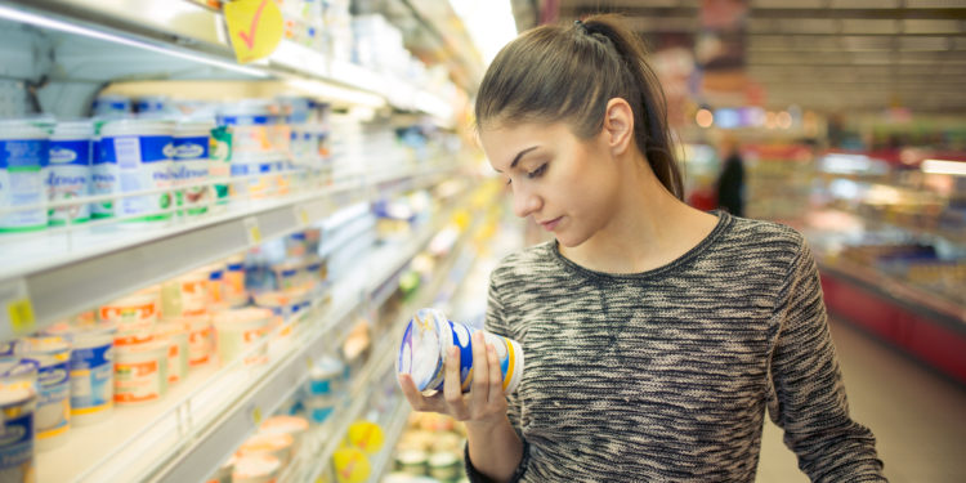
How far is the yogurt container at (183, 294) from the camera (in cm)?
163.5
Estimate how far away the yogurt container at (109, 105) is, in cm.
146.9
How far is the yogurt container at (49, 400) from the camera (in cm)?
111.8
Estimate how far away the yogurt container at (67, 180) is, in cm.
109.8
